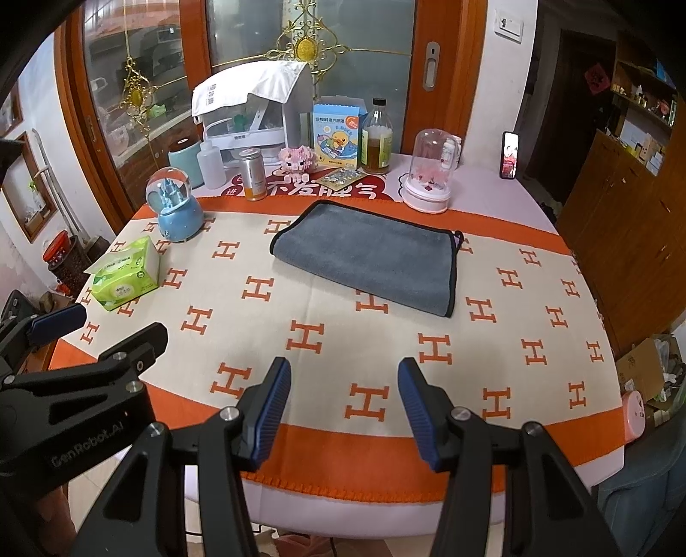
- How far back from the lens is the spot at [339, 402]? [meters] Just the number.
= 0.290
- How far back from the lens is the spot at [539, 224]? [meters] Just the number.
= 0.530
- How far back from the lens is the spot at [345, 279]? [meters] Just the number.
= 0.385
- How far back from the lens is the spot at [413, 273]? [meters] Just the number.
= 0.395
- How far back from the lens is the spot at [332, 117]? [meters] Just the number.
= 0.529
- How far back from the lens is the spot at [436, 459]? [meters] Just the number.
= 0.069
